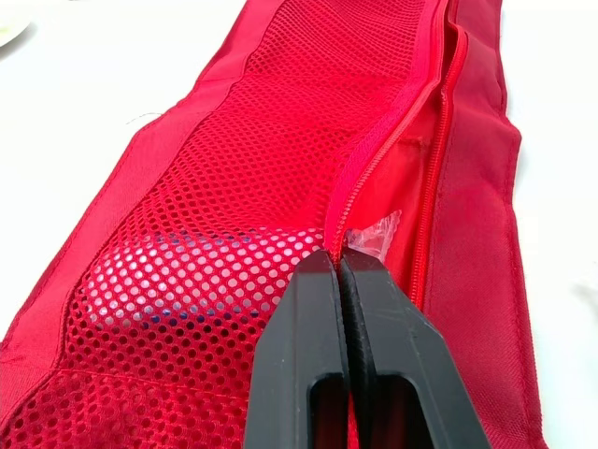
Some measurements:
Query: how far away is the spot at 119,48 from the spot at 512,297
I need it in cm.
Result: 27.7
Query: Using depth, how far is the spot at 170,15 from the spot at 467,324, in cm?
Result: 28.9
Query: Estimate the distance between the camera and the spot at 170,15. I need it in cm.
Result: 27.3
